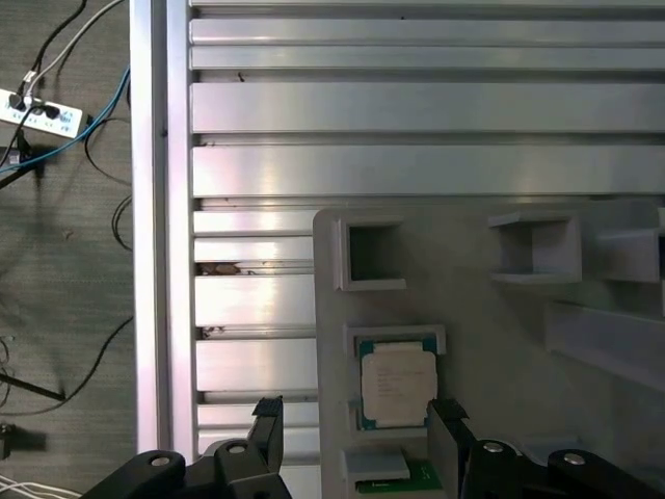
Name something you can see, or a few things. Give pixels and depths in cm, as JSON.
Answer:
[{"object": "green-edged board", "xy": [400, 479], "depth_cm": 23.1}, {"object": "cpu", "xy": [397, 384], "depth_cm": 23.5}]

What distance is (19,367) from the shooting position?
3.509 ft

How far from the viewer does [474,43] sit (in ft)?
0.845

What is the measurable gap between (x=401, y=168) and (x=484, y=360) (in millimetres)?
129

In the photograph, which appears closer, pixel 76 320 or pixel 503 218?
pixel 503 218

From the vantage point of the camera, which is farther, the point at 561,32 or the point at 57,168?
the point at 57,168

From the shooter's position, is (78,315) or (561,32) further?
(78,315)

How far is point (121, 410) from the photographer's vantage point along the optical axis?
108.2cm

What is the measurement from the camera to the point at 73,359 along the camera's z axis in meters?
1.074

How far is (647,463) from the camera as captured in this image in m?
0.256

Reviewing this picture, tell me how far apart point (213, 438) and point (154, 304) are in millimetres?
91

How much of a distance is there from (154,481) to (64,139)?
121.9 cm

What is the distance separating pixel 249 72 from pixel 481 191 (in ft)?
0.535

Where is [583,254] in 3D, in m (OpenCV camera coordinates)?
(0.157, 0.000, 0.254)

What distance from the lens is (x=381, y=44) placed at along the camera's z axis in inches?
10.09

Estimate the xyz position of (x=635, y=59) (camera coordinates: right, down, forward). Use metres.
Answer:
(0.194, -0.125, 0.261)

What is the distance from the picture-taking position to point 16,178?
1.024m

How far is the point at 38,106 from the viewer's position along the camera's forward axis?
3.363 ft
